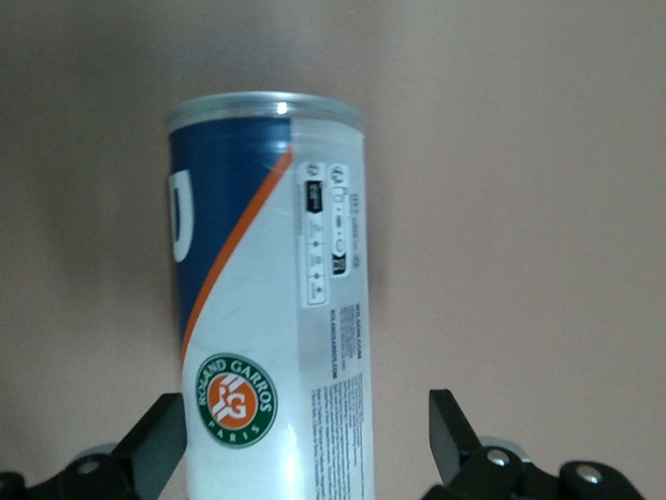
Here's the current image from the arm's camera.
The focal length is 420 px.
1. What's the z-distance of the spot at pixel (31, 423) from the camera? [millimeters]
182 millimeters
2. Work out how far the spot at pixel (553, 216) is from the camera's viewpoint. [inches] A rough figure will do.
9 inches
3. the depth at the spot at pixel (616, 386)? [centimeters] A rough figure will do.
24 centimeters
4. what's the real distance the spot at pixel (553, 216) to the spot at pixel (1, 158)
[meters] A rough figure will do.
0.27 meters
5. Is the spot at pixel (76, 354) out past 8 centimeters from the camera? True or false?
true
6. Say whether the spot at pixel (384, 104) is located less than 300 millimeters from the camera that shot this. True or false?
true
